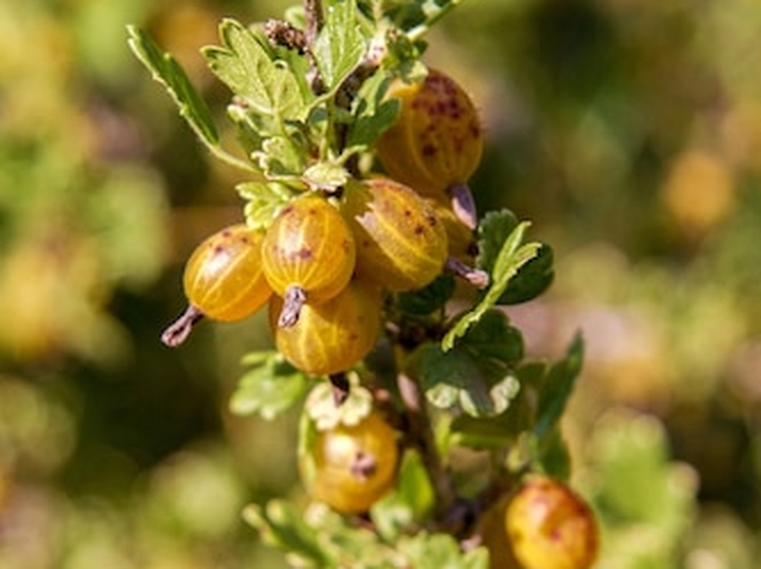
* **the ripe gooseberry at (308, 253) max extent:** 21 mm
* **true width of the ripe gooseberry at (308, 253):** 14 mm
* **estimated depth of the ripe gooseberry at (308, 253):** 356 mm
